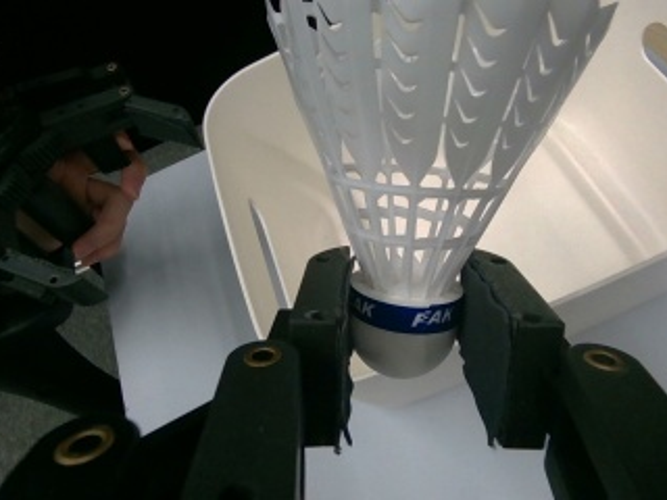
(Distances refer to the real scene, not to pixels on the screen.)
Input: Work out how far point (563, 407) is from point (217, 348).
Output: Approx. 31.1 cm
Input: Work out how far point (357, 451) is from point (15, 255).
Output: Approx. 22.0 cm
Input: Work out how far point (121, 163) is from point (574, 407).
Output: Approx. 28.7 cm
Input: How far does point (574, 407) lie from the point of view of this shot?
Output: Approx. 6.0 cm
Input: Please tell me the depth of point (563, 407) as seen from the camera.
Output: Approx. 6.5 cm
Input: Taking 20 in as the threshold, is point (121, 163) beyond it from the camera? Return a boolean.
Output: False
